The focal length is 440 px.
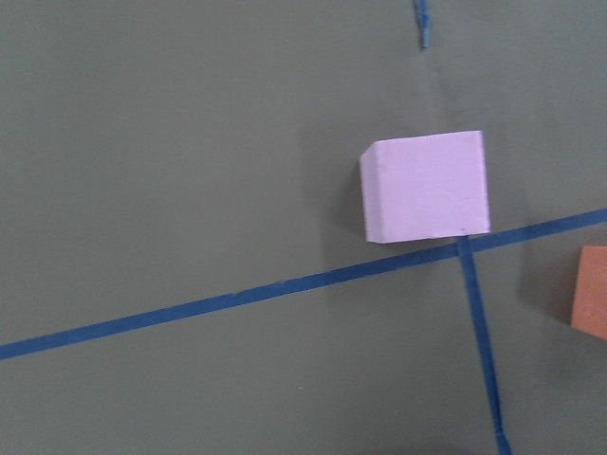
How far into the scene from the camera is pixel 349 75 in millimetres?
308

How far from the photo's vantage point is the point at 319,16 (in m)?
0.306

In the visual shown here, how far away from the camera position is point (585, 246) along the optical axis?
1.028ft

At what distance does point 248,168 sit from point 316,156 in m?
0.048

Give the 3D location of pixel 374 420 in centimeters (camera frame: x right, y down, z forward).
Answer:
(5.0, 13.5, 31.1)

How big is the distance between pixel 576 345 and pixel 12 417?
40.0 cm

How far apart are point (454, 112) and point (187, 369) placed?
0.260 m

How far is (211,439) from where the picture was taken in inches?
12.11

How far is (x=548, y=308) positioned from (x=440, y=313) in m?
0.079

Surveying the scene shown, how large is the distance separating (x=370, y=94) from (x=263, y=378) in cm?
21.3

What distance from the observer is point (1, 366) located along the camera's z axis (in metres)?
0.301

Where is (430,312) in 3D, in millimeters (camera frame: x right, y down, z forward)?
(89, 59, 311)

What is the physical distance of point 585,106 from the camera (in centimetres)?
31.4

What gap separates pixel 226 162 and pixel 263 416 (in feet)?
0.589

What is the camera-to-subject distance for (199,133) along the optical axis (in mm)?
304

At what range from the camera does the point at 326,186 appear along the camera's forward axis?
0.308 meters

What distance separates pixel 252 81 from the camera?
1.001 ft

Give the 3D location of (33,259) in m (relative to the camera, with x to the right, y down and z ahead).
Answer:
(-0.185, 0.020, 0.301)
